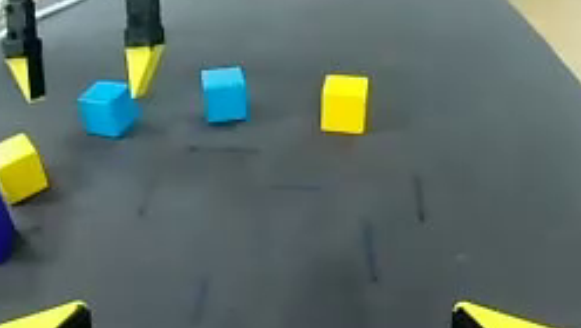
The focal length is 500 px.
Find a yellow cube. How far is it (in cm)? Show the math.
Position in the image: (345, 99)
Edges: (344, 76), (344, 134)
Span in pixels = 134 − 76 = 58 px
True span ≈ 4.1 cm
Distance from the camera = focal length × true span ÷ span in pixels = 500 × 4.1 ÷ 58 = 35.3 cm
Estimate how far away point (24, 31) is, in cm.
32.8
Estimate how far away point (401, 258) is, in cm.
24.7
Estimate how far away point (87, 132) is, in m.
0.352
